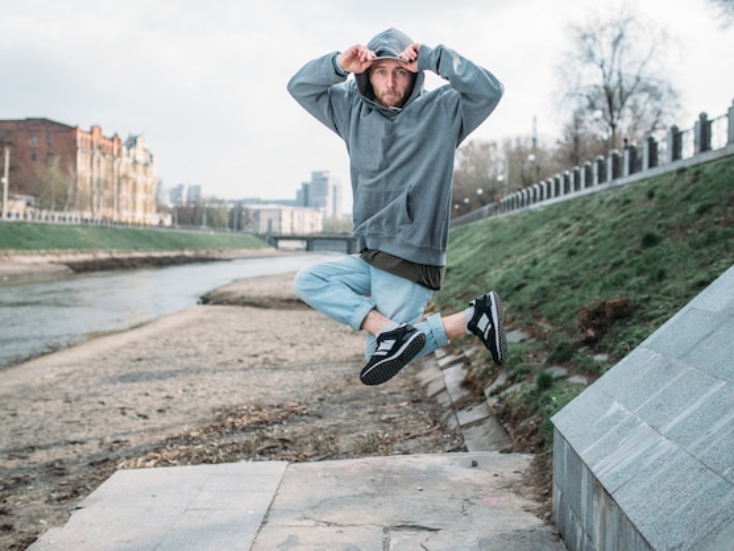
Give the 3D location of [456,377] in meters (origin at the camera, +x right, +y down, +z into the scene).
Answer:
(1.29, 1.47, 10.18)

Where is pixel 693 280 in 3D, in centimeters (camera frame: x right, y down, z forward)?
(355, 5, 767)

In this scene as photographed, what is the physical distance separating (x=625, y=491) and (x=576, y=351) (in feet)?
15.9

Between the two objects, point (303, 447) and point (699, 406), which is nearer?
point (699, 406)

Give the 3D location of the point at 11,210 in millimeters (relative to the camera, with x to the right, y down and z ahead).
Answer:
(-34059, -6245, 67721)

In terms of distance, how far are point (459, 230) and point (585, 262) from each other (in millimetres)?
45245

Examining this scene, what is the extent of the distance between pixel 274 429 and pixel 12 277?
39.6 meters

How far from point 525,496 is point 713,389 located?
6.72ft

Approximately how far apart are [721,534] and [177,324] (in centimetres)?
2012

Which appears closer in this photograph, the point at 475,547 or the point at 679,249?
the point at 475,547

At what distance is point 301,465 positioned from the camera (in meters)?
5.77

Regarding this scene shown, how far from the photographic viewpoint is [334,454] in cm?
763

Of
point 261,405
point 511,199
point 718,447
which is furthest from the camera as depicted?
point 511,199

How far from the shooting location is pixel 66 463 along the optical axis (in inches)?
317

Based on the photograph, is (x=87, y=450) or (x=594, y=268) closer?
(x=87, y=450)

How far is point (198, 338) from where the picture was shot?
18.2 metres

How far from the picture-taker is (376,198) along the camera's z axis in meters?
3.51

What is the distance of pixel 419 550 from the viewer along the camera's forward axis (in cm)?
385

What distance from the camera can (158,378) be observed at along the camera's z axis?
1299 centimetres

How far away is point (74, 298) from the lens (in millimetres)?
31803

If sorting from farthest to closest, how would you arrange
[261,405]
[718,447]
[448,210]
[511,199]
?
1. [511,199]
2. [261,405]
3. [448,210]
4. [718,447]

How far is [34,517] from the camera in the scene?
251 inches

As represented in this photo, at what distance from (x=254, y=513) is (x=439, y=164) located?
259 centimetres
